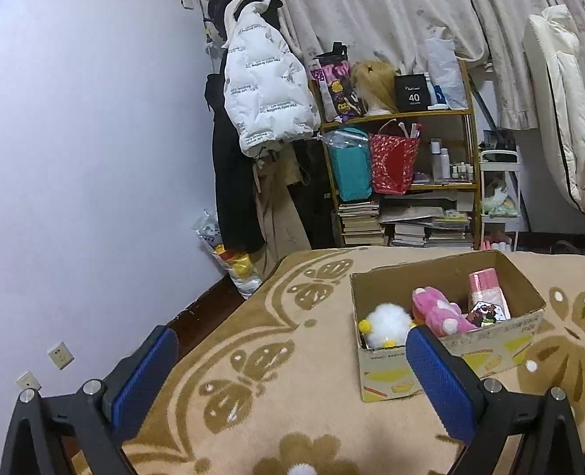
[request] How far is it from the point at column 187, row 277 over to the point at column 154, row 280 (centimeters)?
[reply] 18.6
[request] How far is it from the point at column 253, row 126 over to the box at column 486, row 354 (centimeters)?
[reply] 91.0
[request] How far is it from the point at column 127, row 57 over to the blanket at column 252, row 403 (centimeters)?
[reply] 138.3
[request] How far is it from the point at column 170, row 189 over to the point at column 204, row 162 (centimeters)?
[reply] 24.9
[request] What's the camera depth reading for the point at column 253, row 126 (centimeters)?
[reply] 89.2
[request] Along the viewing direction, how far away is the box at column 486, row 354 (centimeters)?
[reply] 24.2
